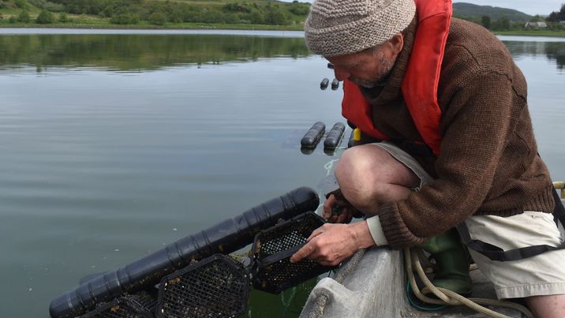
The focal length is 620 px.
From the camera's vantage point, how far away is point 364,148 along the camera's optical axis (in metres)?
3.12

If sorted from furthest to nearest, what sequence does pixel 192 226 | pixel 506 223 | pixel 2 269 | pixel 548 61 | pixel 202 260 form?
pixel 548 61
pixel 192 226
pixel 2 269
pixel 202 260
pixel 506 223

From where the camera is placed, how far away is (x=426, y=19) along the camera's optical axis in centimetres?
265

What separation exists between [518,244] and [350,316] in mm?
1031

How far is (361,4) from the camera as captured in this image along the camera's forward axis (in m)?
2.42

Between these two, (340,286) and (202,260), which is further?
(202,260)

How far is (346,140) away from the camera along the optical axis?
1166 cm

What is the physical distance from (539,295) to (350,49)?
143cm

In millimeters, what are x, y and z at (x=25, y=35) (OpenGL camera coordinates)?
(-21176, 10150, -50688)

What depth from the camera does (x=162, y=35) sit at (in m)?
59.8

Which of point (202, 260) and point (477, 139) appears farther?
point (202, 260)

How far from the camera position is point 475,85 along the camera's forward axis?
100 inches

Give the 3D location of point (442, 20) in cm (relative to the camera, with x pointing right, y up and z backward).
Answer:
(66, 58, -261)

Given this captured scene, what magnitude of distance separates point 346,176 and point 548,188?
95cm

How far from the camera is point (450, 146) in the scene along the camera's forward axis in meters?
2.62

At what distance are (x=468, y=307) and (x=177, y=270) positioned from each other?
158 cm

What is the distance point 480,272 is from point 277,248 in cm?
119

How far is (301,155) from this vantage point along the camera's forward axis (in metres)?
9.99

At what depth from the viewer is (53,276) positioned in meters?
4.96

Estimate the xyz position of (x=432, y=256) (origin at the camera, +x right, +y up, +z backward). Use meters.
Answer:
(0.78, -0.50, -3.24)

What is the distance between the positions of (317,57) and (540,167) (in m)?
32.6

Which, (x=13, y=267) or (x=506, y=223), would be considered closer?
(x=506, y=223)

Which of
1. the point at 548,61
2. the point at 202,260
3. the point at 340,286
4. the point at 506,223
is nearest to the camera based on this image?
the point at 340,286
